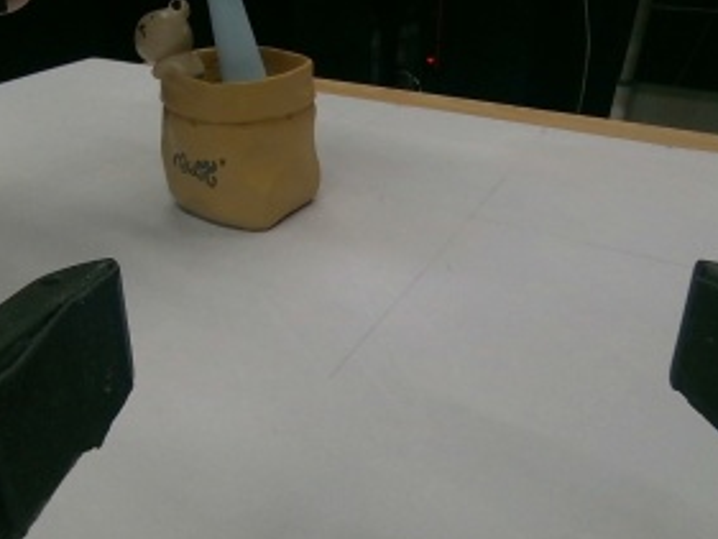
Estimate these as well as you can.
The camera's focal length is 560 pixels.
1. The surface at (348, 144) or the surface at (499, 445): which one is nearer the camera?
surface at (499, 445)
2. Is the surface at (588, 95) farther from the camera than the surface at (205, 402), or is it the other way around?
surface at (588, 95)
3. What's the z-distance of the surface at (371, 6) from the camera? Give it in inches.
63.4
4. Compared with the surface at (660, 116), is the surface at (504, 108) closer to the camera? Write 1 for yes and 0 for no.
1
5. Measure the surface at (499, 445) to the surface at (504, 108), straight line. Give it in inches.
13.6
